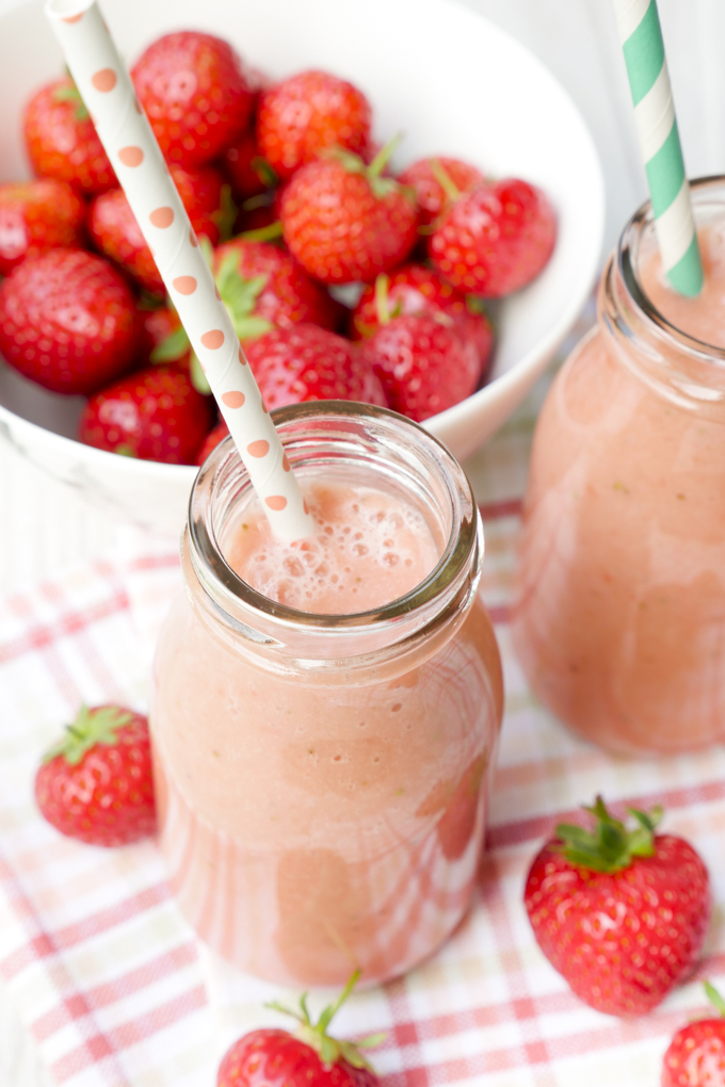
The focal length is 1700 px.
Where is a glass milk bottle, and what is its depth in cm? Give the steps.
Location: (329, 715)
Edge pixels: (308, 980), (351, 406)
Size in pixels = sqrt((351 - 308)**2 + (980 - 406)**2) = 576 px
True size ~ 9.6 cm
Distance from the camera = focal length * true size / size in pixels = 1700 * 9.6 / 576 = 28.3 cm
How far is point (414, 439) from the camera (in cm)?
27.3
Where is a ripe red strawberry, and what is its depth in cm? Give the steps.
Location: (619, 910)
Edge pixels: (598, 797), (646, 1012)
Size in pixels = sqrt((646 - 598)**2 + (1012 - 797)**2) = 220 px
True size ~ 4.2 cm
Distance from the camera = focal length * true size / size in pixels = 1700 * 4.2 / 220 = 32.5 cm
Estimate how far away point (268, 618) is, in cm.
25.1
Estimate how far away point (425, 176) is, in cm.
39.6
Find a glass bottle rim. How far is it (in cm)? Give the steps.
Location: (323, 621)
Edge pixels: (188, 537), (476, 502)
Size in pixels = sqrt((476 - 188)**2 + (537 - 502)**2) = 290 px
True size ~ 4.4 cm
Distance from the camera = focal length * true size / size in pixels = 1700 * 4.4 / 290 = 25.8 cm
